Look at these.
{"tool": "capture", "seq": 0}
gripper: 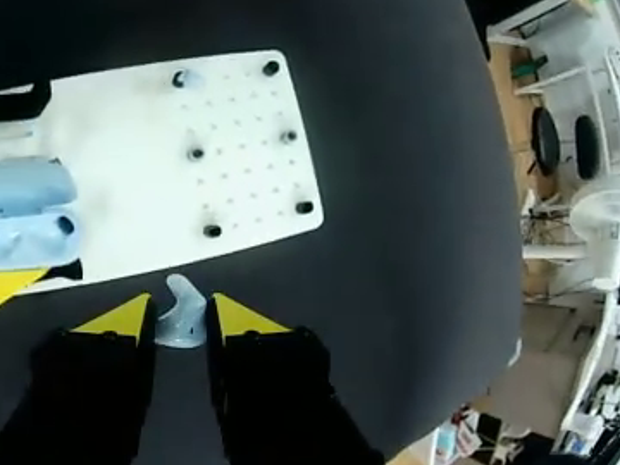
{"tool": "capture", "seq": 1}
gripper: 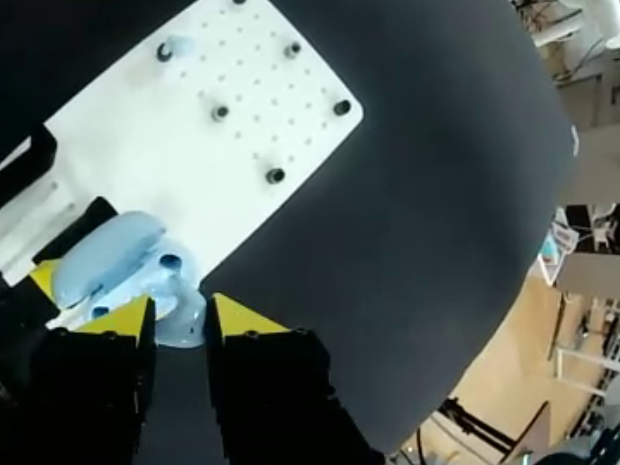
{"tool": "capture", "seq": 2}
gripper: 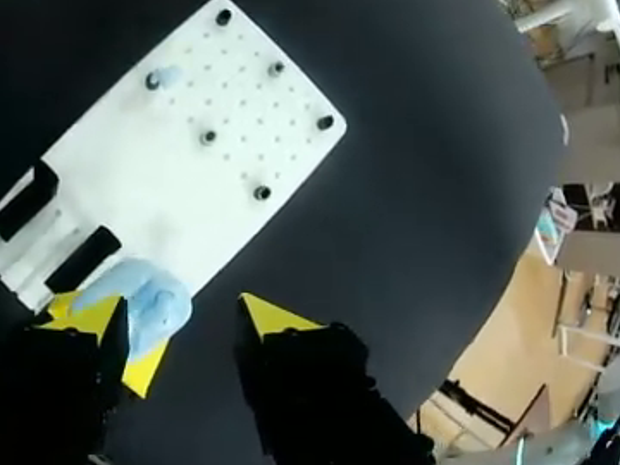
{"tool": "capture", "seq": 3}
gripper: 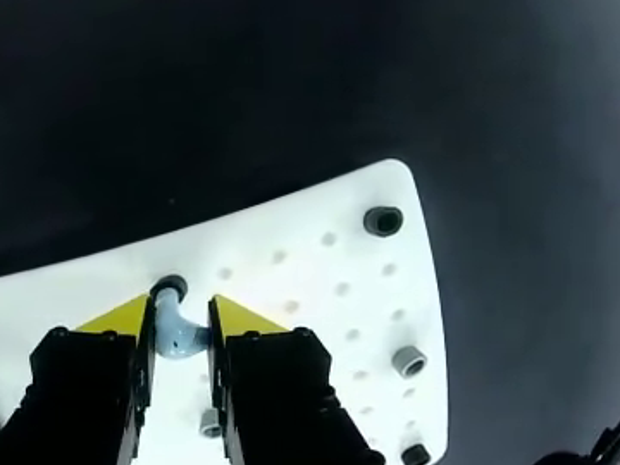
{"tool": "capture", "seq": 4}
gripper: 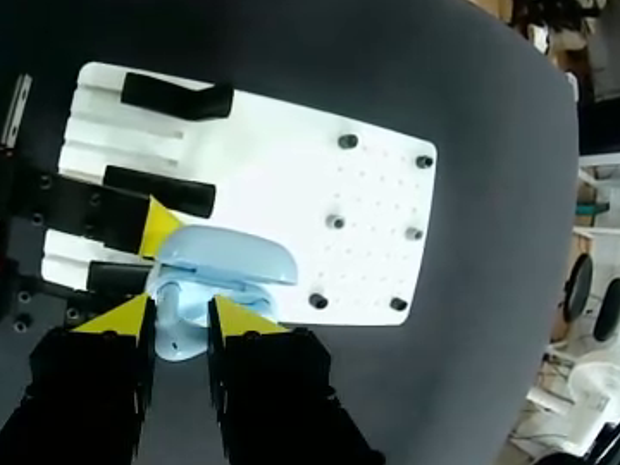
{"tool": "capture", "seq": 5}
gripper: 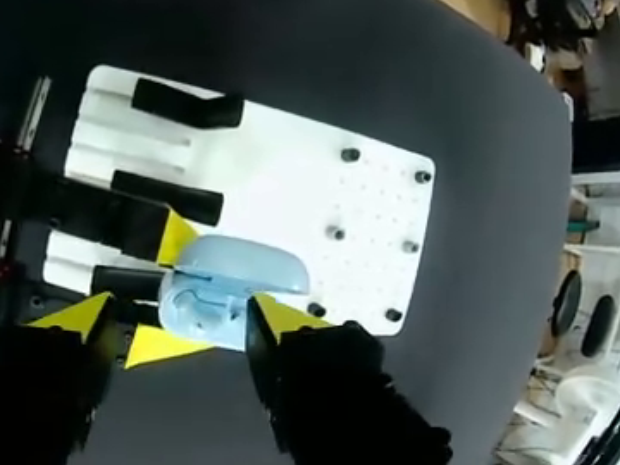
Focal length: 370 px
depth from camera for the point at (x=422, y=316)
about 347mm
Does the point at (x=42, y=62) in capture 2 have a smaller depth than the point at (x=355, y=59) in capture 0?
yes
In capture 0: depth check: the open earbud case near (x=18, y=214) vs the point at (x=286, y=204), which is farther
the point at (x=286, y=204)
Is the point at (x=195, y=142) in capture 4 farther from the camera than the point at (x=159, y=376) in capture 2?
no
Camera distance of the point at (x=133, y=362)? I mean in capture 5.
about 124mm
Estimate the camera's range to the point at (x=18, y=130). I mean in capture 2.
about 204mm
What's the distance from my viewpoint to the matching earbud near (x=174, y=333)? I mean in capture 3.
about 93mm
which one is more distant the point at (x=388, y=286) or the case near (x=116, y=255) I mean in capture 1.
the point at (x=388, y=286)
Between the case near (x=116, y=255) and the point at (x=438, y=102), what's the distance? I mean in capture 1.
about 339mm
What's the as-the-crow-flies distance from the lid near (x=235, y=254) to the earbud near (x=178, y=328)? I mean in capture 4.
about 32mm
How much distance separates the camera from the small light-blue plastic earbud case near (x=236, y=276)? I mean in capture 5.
about 118mm
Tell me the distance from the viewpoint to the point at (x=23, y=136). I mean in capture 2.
about 206mm
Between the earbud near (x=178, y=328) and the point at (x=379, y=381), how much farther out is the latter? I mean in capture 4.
about 215mm
